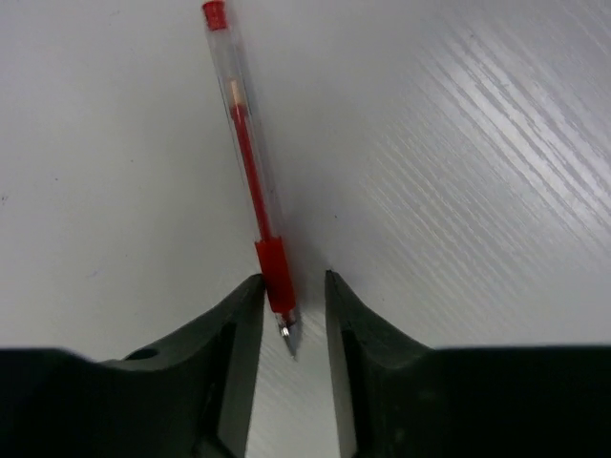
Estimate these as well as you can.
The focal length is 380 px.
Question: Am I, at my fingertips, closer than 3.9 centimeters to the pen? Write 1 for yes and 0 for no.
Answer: 0

